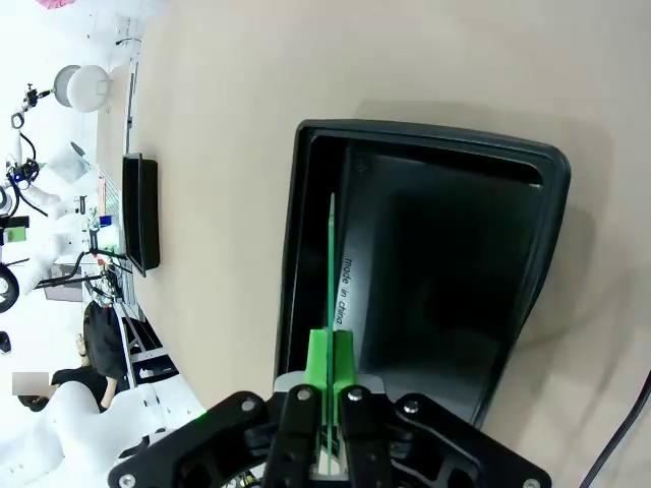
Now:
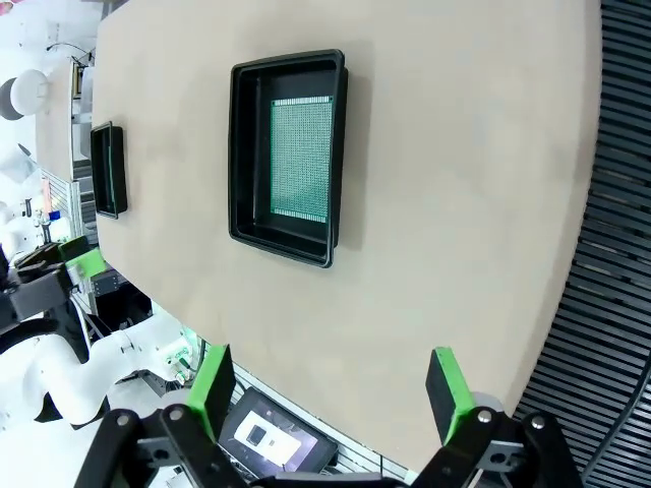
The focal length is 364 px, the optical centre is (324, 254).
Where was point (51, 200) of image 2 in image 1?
[105, 202]
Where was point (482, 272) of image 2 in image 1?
out of view
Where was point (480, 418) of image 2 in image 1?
on the gripper
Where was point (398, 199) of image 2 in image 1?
[572, 455]
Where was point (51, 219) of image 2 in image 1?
[101, 224]
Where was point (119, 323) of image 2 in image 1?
hidden
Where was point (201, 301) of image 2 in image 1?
hidden
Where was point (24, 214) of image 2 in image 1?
[78, 211]
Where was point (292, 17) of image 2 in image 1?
[417, 36]
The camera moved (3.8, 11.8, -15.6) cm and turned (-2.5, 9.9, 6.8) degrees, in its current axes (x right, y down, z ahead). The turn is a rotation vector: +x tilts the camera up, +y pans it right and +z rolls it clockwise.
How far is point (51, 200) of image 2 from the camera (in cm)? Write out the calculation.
Same point in image 1: (105, 202)
Lens distortion: too large to triangulate
Estimated depth ≈ 178.7 cm
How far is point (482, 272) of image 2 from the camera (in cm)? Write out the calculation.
Same point in image 1: out of view, so can't triangulate
Estimated depth ≈ 26.6 cm
